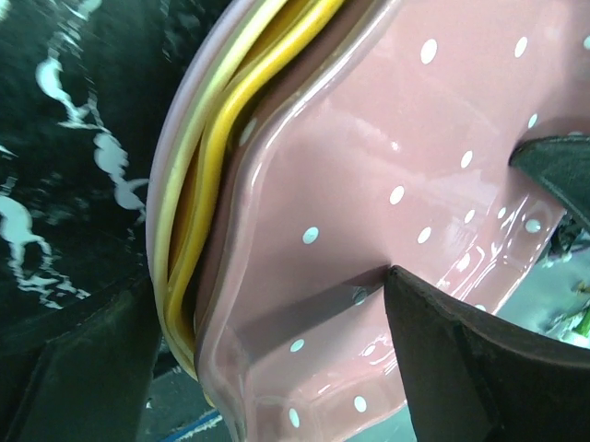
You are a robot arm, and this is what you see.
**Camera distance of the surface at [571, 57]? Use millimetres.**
148mm.

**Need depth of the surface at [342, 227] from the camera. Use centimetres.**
12.2cm.

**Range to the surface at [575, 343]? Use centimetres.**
78.0cm.

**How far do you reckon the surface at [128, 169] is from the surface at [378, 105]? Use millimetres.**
79mm.

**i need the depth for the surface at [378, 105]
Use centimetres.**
10.5cm.

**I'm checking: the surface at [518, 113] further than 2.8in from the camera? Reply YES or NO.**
YES.

